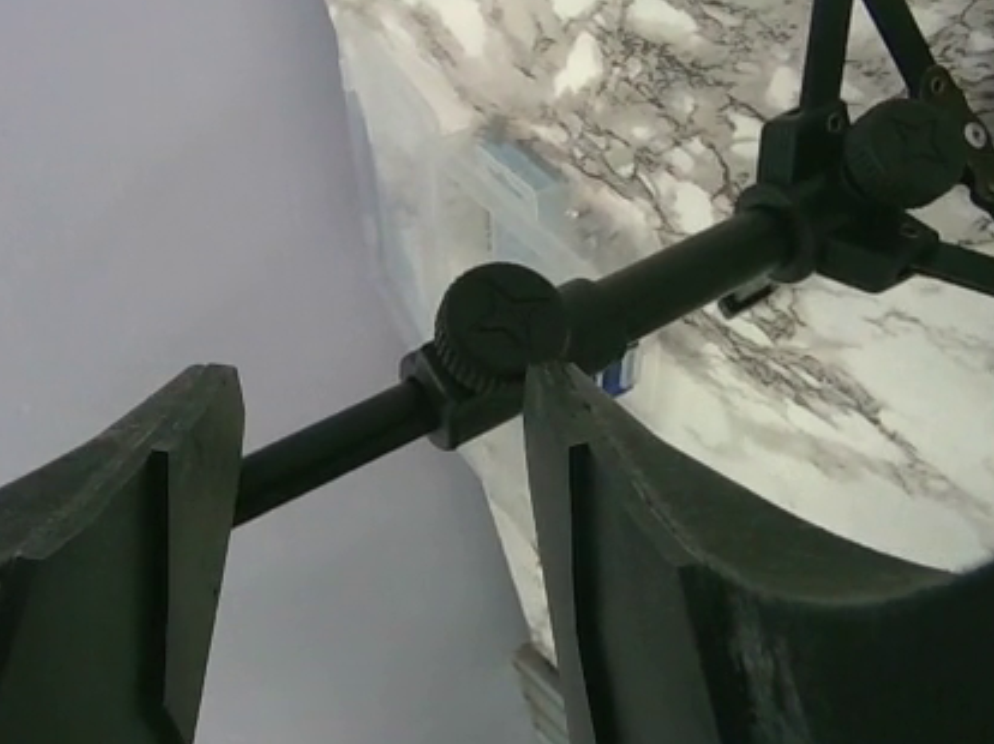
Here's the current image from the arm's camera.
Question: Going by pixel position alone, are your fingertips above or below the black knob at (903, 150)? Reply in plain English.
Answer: In the photo, the fingertips are below the black knob at (903, 150).

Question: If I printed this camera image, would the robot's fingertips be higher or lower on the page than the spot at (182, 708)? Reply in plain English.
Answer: The robot's fingertips are higher in the camera image.

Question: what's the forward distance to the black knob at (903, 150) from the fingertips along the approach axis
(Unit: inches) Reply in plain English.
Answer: Counting only the direction the gripper points, the black knob at (903, 150) is ahead of the jaw tips by 2.2 inches.

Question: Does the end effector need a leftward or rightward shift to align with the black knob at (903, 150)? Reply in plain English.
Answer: Relative to my fingers, the black knob at (903, 150) is on my right.

